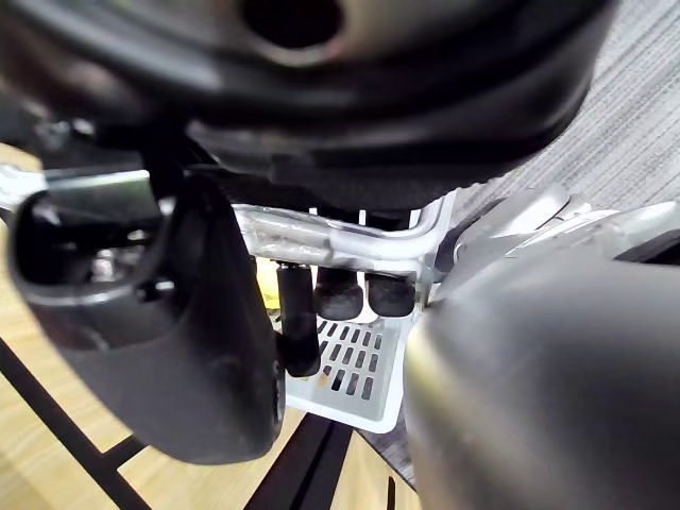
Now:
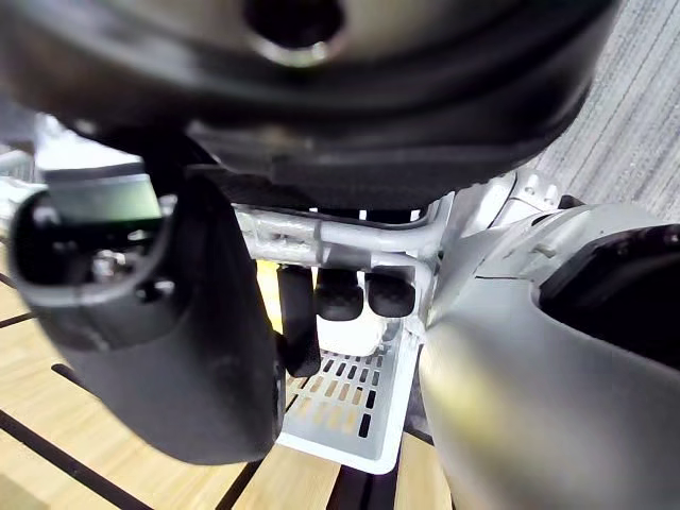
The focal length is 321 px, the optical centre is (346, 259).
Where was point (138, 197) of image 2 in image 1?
moved
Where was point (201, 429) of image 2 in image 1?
on the gripper
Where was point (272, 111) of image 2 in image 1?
on the gripper
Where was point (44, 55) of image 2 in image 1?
on the gripper
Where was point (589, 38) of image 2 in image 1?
on the gripper
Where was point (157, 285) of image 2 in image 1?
on the gripper
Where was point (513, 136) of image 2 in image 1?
on the gripper
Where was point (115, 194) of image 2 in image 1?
moved
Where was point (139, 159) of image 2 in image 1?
moved
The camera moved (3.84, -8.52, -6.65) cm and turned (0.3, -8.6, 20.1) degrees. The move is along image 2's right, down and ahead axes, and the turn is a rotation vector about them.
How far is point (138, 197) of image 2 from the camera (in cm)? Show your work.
Match in image 1: it moved, so can't triangulate
Depth by eye ≈ 4.5 cm
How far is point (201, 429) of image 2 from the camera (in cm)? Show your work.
Match in image 1: it moves with the camera, so can't triangulate
Depth by eye ≈ 6.2 cm
